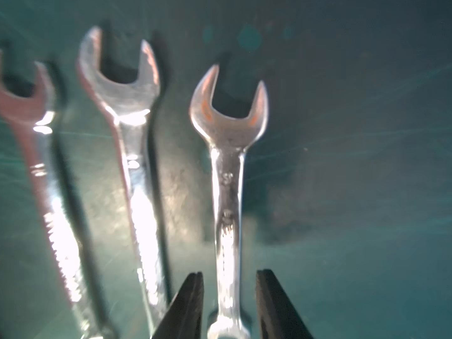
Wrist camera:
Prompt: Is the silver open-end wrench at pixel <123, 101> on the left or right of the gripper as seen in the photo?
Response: Relative to my fingers, the silver open-end wrench at pixel <123, 101> is on my left.

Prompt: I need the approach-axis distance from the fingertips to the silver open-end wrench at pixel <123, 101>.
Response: Only counting the approach direction, the silver open-end wrench at pixel <123, 101> is forward of the fingertip plane by 18 millimeters.

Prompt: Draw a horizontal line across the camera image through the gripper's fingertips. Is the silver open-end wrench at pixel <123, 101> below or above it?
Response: In the camera image, the silver open-end wrench at pixel <123, 101> is above the gripper's fingertips.

